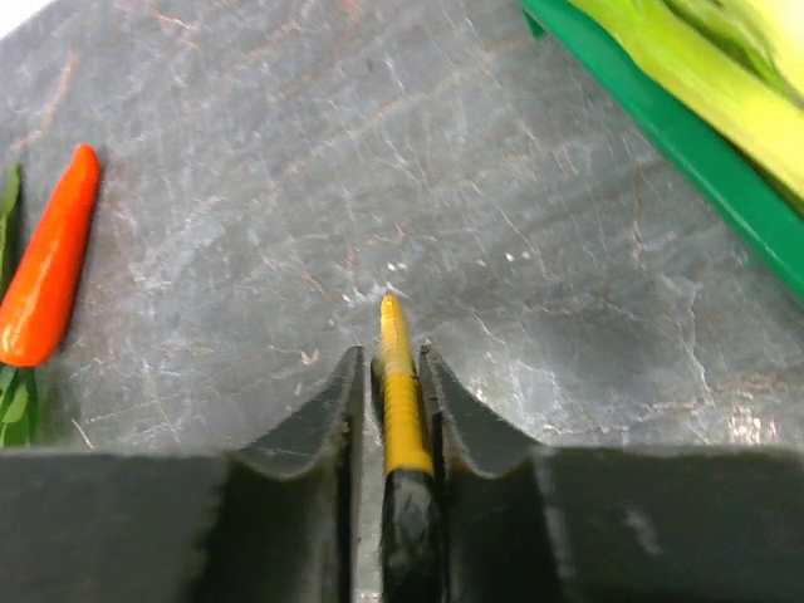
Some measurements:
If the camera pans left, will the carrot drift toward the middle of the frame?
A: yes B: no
A: yes
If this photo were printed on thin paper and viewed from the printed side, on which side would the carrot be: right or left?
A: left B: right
A: left
